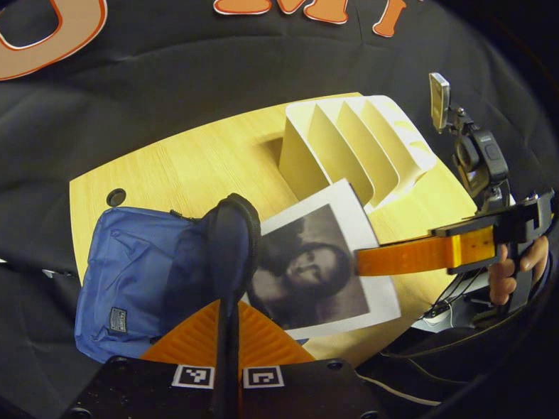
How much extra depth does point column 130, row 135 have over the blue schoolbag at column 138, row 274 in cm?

17.4

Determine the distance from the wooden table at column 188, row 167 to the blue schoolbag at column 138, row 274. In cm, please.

34.7

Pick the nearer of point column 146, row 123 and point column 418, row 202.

point column 146, row 123

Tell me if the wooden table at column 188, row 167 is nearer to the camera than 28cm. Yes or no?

no

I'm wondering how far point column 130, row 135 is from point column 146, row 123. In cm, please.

5.7

